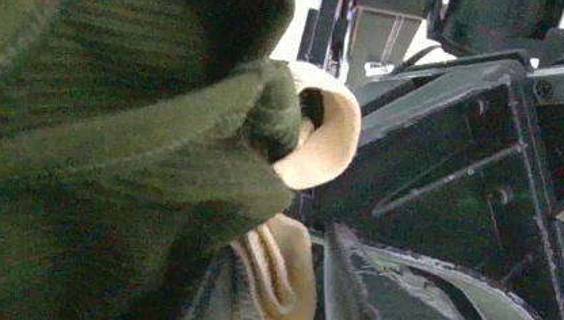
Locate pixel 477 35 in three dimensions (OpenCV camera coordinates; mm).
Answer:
(132, -84, 393)

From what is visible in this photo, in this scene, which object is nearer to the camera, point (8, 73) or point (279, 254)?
point (8, 73)

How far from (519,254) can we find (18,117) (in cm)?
16.1

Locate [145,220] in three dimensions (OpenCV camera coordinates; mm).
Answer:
(-22, 10, 96)

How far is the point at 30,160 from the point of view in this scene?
75 mm

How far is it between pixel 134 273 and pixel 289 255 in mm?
42

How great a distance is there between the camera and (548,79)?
170 mm

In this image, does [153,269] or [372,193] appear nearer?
[153,269]

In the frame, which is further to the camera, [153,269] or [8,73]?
[153,269]

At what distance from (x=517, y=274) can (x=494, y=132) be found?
49 mm

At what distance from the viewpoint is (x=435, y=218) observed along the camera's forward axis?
0.177 metres

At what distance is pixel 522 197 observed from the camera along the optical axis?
0.178 meters

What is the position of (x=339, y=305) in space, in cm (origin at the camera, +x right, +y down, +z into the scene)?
(1.0, 2.6, 10.2)

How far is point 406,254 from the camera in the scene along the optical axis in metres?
0.173

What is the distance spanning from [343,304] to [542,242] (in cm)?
10.9

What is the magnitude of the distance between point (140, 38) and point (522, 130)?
12.4 cm

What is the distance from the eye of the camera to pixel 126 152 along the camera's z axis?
8.4 centimetres

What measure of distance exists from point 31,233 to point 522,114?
5.57 inches

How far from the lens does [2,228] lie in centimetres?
7.8

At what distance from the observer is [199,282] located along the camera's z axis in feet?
0.326

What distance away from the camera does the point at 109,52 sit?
0.088 metres

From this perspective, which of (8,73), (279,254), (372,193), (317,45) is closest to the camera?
(8,73)

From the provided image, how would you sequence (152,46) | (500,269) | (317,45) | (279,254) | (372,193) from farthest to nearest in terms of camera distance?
(317,45)
(500,269)
(372,193)
(279,254)
(152,46)
